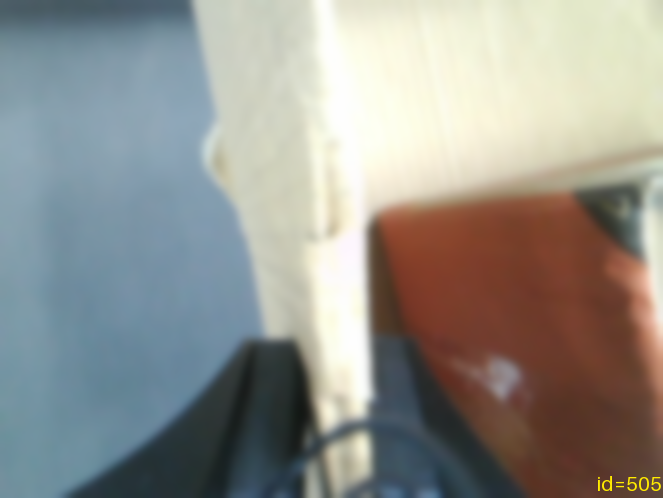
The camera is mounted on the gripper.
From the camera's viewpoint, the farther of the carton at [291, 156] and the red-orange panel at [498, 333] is the red-orange panel.
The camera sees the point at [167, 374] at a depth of 46.1 cm.
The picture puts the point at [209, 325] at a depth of 48.0 cm.
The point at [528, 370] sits 16.0 cm from the camera.
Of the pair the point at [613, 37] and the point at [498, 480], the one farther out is the point at [613, 37].
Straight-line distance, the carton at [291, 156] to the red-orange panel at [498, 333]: 11.0 cm.
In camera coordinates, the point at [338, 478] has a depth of 7.6 cm.
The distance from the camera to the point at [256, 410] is 8.4 cm.
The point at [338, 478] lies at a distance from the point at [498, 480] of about 2.3 cm.
